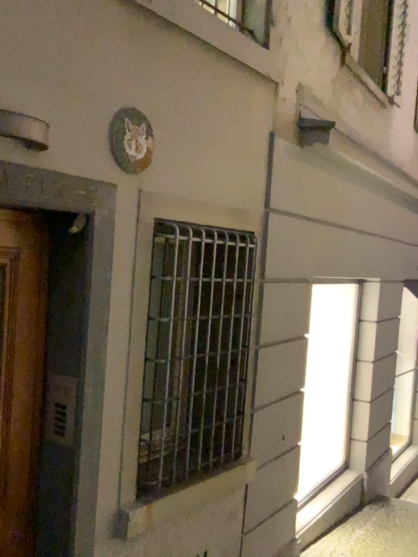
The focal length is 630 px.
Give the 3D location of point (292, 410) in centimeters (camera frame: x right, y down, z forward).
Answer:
(60, 95, 450)

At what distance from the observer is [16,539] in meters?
2.72

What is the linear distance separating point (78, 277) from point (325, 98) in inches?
104

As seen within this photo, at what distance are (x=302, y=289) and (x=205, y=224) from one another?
134 cm

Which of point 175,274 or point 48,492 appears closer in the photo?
point 48,492

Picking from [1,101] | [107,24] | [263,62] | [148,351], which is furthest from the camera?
[263,62]

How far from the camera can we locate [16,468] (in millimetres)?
2699

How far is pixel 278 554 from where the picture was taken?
4428 millimetres

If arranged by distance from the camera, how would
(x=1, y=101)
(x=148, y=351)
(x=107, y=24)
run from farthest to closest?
(x=148, y=351)
(x=107, y=24)
(x=1, y=101)

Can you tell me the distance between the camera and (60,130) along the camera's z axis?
8.09 ft

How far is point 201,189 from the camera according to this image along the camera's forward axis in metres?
3.30

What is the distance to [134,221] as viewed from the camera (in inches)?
113

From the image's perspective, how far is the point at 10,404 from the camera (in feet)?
8.66

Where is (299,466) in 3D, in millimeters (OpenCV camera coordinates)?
(683, 1422, 4728)

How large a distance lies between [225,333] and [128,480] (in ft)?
3.25

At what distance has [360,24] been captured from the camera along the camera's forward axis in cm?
494

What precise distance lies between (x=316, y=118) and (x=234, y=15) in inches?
38.6

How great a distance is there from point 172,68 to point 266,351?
1.90 metres

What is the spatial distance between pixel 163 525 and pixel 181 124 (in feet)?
6.75

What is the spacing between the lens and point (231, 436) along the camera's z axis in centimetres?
372

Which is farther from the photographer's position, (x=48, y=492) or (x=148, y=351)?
(x=148, y=351)

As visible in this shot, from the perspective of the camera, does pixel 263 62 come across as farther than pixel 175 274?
Yes

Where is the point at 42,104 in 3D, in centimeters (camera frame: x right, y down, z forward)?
(-63, -66, 238)
